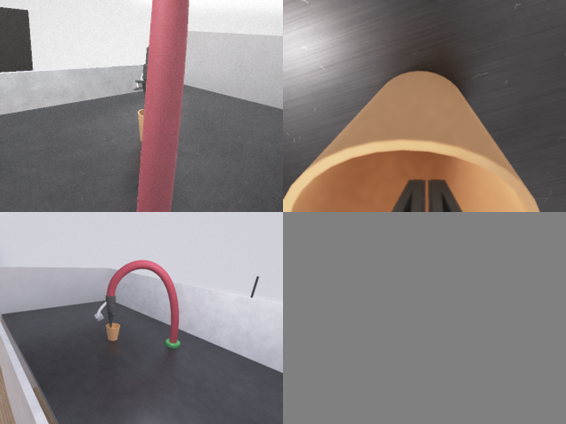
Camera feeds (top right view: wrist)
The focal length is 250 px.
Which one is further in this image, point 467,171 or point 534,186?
point 534,186

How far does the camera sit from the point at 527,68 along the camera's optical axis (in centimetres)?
14.4

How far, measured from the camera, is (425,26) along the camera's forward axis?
0.442 feet

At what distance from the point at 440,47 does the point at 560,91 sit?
3.05 inches

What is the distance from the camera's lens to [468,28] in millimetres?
135

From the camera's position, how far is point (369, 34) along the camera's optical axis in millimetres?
137

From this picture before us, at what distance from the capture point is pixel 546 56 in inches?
5.54

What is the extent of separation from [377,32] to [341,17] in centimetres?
2.0

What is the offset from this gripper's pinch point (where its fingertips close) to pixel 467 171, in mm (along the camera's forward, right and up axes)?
(49, 23, -8)

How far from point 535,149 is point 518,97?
0.043m

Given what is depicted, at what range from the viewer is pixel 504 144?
0.553 feet

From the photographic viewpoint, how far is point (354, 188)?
4.77 inches

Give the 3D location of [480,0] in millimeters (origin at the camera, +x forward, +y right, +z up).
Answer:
(128, 28, 54)

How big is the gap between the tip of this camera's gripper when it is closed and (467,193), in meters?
0.050

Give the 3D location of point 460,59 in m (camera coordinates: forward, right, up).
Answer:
(0.142, 0.021, 0.027)

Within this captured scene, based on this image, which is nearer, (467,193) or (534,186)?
(467,193)

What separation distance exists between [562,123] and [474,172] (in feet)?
0.241

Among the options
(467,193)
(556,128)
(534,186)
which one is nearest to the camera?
(467,193)

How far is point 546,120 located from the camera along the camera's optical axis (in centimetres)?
16.0

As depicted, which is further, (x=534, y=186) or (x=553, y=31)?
(x=534, y=186)

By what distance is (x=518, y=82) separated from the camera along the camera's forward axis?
14.8cm

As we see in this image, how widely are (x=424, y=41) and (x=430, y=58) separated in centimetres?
1.0

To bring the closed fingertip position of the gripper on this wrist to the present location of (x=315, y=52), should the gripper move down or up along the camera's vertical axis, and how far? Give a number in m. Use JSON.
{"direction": "up", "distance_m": 0.058}

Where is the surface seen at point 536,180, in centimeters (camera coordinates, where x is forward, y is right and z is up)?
(18.3, 8.2, -5.5)

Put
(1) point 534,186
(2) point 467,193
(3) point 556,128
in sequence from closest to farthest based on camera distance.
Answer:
1. (2) point 467,193
2. (3) point 556,128
3. (1) point 534,186
